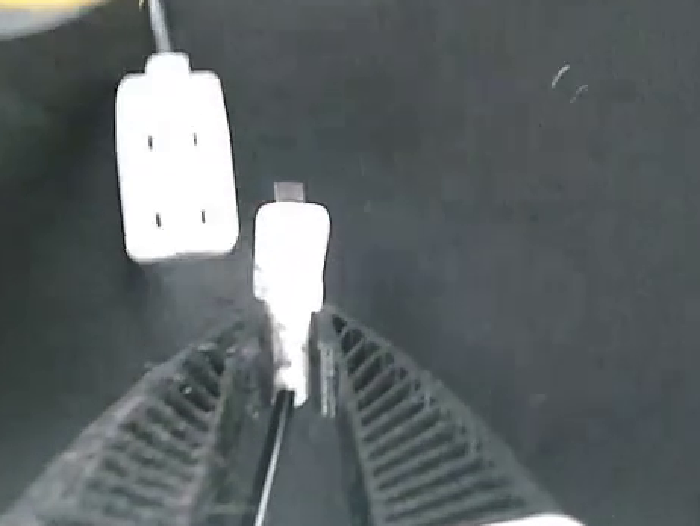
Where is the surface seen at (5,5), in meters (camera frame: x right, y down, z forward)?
(-0.064, -0.048, 0.126)

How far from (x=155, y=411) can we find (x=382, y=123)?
0.139 m

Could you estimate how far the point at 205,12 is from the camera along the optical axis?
0.671ft

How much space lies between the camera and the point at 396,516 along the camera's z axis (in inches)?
3.33

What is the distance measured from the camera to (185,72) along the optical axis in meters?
0.195

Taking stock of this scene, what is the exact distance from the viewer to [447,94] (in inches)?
8.62

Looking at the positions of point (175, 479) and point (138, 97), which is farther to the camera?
point (138, 97)

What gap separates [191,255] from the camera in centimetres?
19.0

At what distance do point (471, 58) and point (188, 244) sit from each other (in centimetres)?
10.9

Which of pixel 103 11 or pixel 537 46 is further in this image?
pixel 537 46

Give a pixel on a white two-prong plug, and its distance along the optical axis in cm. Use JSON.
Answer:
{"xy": [288, 250], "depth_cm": 13.2}

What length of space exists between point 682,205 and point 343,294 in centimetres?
11.9

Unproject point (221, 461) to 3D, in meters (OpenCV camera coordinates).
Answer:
(-0.018, 0.028, 0.098)

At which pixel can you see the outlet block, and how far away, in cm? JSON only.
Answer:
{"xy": [176, 165], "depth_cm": 18.4}

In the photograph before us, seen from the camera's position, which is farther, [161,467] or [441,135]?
[441,135]

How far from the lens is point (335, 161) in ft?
0.695

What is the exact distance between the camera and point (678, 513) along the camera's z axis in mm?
231

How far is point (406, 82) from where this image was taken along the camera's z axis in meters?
0.216

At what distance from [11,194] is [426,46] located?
5.22 inches
